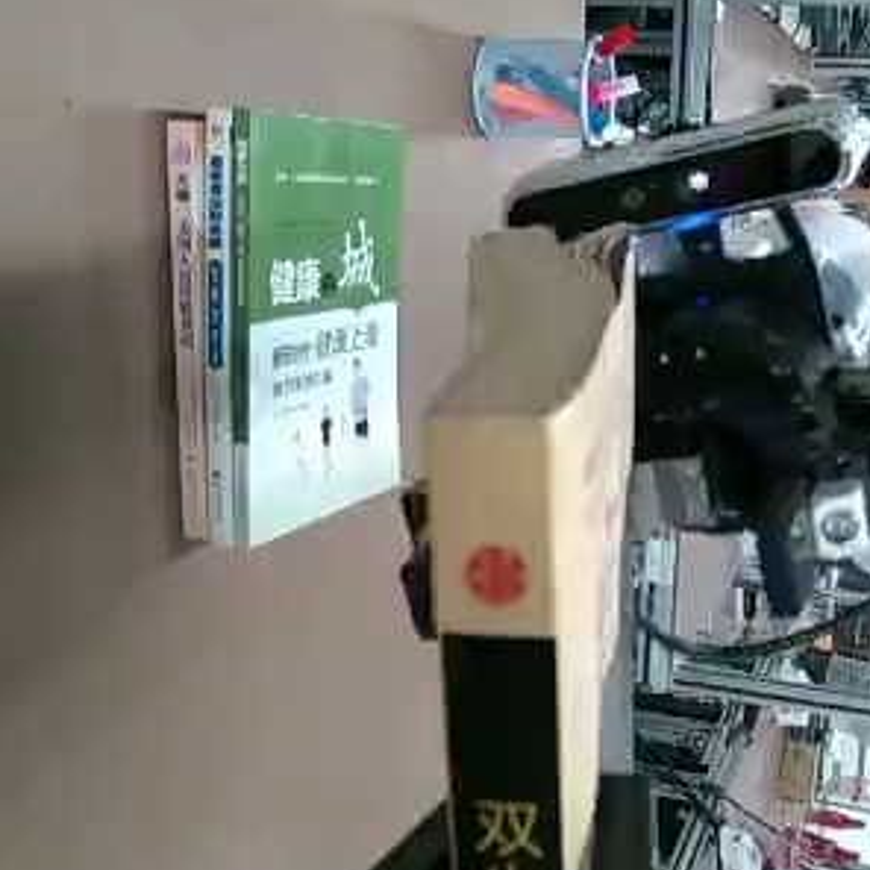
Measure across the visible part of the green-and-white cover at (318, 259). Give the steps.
True size ≈ 23.5 cm
Endpoints: (318, 119), (318, 518)
Apparent size = 518 − 119 = 399 px
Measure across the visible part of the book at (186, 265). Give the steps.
True size ≈ 22.5 cm
Endpoints: (184, 118), (190, 536)
Apparent size = √((190 − 184)² + (536 − 118)²) = 418 px
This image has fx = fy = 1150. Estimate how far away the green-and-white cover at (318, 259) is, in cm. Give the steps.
Depth = focal length × true size ÷ apparent size = 1150 × 23.5 ÷ 399 = 67.7 cm
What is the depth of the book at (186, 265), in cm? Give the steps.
Depth = focal length × true size ÷ apparent size = 1150 × 22.5 ÷ 418 = 61.9 cm
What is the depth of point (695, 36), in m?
1.767
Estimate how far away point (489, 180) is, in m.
1.003
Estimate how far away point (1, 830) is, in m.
0.533
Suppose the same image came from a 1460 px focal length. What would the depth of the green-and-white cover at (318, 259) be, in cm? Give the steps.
Depth = focal length × true size ÷ apparent size = 1460 × 23.5 ÷ 399 = 86.0 cm
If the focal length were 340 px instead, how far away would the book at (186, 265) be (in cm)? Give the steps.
Depth = focal length × true size ÷ apparent size = 340 × 22.5 ÷ 418 = 18.3 cm
